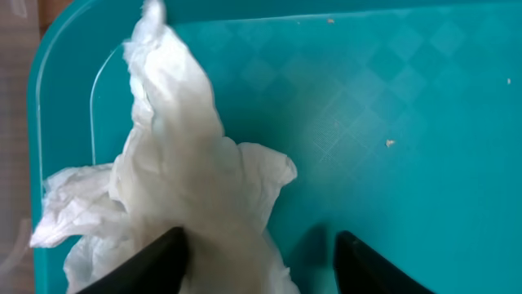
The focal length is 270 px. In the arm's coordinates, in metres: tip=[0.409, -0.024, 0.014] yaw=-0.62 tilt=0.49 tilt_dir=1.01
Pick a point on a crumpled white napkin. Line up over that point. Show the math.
Crumpled white napkin: at (175, 184)
Where the gripper would land: (259, 240)
Offset right in the picture ≈ -0.030 m
Offset up in the picture ≈ 0.020 m
Picture right, in the arm's axes = (cos(yaw), sin(yaw)) = (cos(-0.62), sin(-0.62)) = (0.814, -0.581)
Picture up, in the arm's axes = (-sin(yaw), cos(yaw)) = (0.581, 0.814)
Move = offset right × picture right + offset up × picture up = -0.030 × (0.814, -0.581) + 0.020 × (0.581, 0.814) = (-0.013, 0.034) m
New position = tip + move = (0.409, -0.024) + (-0.013, 0.034) = (0.396, 0.010) m
Distance to move = √((-0.013)² + 0.034²) = 0.036 m
Lined up to begin with (within 0.02 m)? 0.036 ≥ 0.02, so no
